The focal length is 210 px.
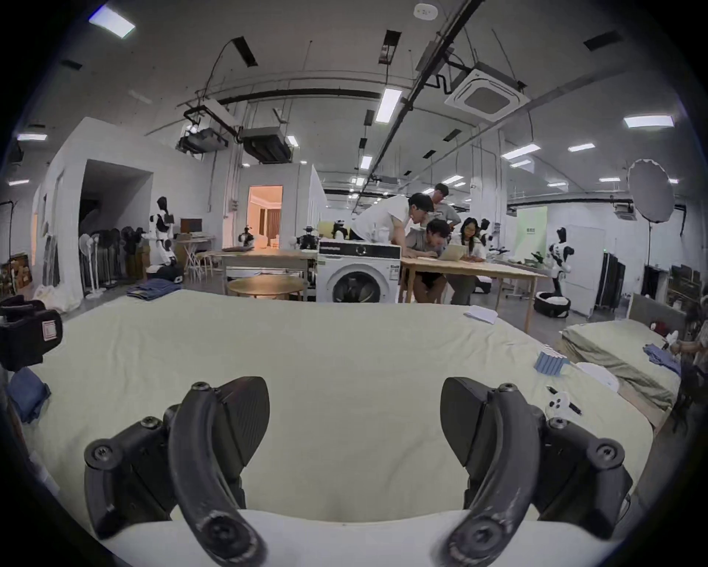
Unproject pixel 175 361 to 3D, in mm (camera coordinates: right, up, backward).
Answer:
(-444, -192, -373)

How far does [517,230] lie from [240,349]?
230.54 inches

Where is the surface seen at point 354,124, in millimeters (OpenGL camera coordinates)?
(31, 5716, -6133)

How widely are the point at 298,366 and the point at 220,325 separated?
357mm

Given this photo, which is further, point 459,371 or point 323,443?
point 459,371

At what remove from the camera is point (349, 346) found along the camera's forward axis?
0.58m

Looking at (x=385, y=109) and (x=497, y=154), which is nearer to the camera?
(x=385, y=109)

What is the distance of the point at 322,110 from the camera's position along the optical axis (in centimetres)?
520.2

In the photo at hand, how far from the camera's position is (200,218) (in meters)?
4.71

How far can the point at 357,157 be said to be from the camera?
308.24 inches

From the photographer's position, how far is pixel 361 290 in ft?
5.29

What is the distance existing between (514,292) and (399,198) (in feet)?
11.61

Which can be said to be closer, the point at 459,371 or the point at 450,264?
the point at 459,371

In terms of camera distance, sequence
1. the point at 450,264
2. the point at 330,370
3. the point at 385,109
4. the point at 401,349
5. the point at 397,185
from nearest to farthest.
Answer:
1. the point at 330,370
2. the point at 401,349
3. the point at 450,264
4. the point at 385,109
5. the point at 397,185

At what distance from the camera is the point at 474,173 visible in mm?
5587

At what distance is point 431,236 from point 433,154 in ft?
26.71

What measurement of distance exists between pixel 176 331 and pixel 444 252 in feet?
6.63

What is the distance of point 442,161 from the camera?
278.81 inches

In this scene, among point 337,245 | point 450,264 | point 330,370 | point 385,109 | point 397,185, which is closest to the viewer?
point 330,370

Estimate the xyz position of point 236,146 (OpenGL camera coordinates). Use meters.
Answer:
(-3.509, 4.097, -4.750)

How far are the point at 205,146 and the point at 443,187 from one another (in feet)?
19.73

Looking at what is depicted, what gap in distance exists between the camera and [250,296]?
149.7 centimetres

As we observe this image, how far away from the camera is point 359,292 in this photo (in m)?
1.62
